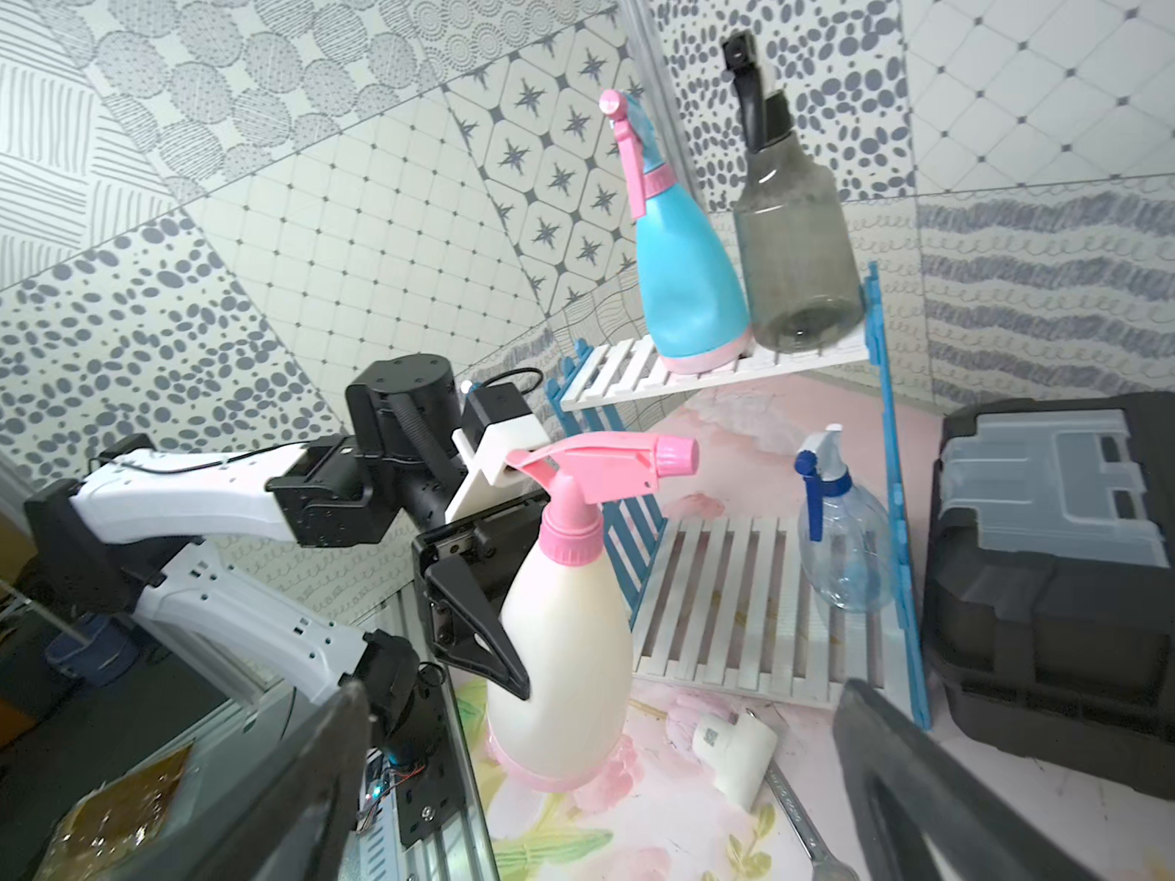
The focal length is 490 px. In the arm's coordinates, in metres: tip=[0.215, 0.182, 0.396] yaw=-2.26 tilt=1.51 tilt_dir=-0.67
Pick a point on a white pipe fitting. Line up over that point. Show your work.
White pipe fitting: at (734, 755)
Going straight down, the gripper lands: below the picture
Gap right in the picture ~ -0.018 m
Gap up in the picture ~ 0.172 m
Picture right, in the arm's axes = (cos(yaw), sin(yaw)) = (cos(-2.26), sin(-2.26)) = (-0.636, -0.772)
Picture up, in the arm's axes = (-sin(yaw), cos(yaw)) = (0.772, -0.636)
Move = gap right * picture right + gap up * picture up = -0.018 * (-0.636, -0.772) + 0.172 * (0.772, -0.636) = (0.144, -0.095) m
Goal = tip + move = (0.215, 0.182) + (0.144, -0.095) = (0.359, 0.087) m
Distance to move = sqrt(0.144**2 + (-0.095)**2) = 0.173 m
Lined up already (within 0.02 m)? 0.173 >= 0.02, so no
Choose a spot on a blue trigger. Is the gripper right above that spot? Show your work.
Blue trigger: at (847, 548)
Going straight down, the gripper lands: below the picture
Gap right in the picture ~ 0.126 m
Gap up in the picture ~ 0.276 m
Picture right, in the arm's axes = (cos(yaw), sin(yaw)) = (cos(-2.26), sin(-2.26)) = (-0.636, -0.772)
Picture up, in the arm's axes = (-sin(yaw), cos(yaw)) = (0.772, -0.636)
Move = gap right * picture right + gap up * picture up = 0.126 * (-0.636, -0.772) + 0.276 * (0.772, -0.636) = (0.133, -0.273) m
Goal = tip + move = (0.215, 0.182) + (0.133, -0.273) = (0.348, -0.091) m
Distance to move = sqrt(0.133**2 + (-0.273)**2) = 0.304 m
Lined up (within 0.02 m)? 0.304 >= 0.02, so no
